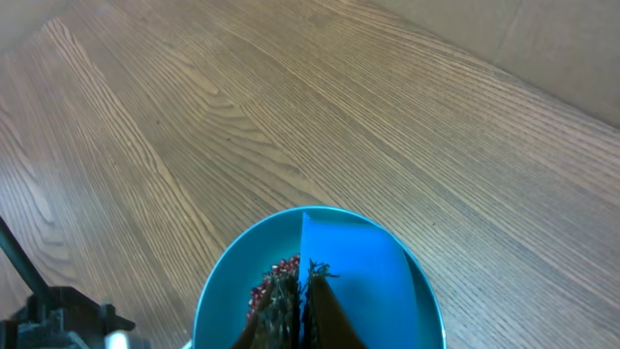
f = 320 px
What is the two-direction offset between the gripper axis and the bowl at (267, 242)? left 1.3 in and down 3.5 in
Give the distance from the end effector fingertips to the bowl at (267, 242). about 6.7 in
